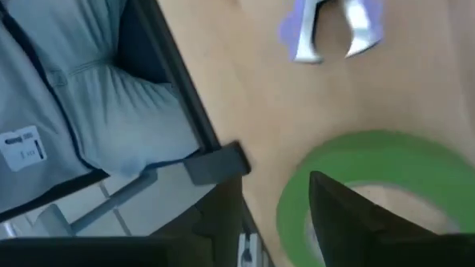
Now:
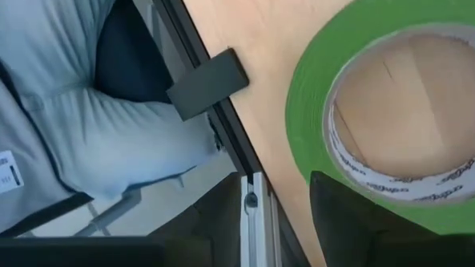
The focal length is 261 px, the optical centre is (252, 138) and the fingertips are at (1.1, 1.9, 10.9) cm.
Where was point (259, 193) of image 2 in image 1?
[253, 252]
